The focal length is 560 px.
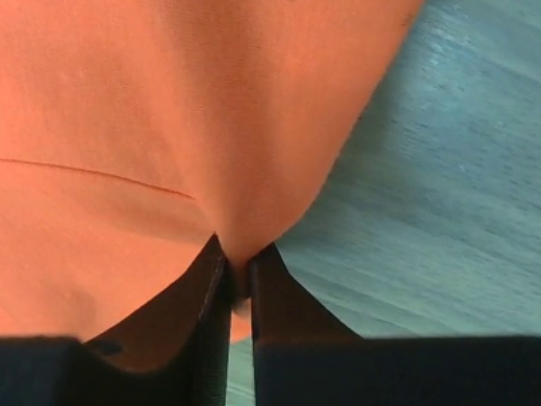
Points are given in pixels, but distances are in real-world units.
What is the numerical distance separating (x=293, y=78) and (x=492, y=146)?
4.8 cm

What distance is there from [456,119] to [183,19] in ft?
0.211

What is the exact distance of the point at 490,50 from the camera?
0.115 metres

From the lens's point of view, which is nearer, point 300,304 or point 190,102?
point 300,304

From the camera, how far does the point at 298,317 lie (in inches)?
3.44

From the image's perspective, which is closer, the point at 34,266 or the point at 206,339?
the point at 206,339

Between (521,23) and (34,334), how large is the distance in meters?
0.176

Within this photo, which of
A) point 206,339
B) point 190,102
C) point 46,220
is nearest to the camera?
point 206,339

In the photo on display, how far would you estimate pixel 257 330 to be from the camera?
0.085m

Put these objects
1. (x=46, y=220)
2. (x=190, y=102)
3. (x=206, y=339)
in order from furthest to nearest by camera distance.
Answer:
1. (x=46, y=220)
2. (x=190, y=102)
3. (x=206, y=339)

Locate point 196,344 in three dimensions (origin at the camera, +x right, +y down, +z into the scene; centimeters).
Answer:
(-1.1, 2.0, 8.1)

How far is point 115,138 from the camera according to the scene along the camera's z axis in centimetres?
13.9

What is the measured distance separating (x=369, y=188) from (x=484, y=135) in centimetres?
3.0

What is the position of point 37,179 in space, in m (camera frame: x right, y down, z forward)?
(-0.062, -0.006, 0.148)

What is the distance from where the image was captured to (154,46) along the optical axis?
0.401 feet

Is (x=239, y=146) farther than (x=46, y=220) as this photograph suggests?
No

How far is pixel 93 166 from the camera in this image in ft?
0.472

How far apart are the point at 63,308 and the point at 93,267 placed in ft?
0.071

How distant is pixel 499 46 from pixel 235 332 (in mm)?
109

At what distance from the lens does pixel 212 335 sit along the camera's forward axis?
9.8 centimetres

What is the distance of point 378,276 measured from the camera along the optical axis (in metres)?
0.156

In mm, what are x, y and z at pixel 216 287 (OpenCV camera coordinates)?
(-10, 16, 106)

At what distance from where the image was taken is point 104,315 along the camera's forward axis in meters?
0.180
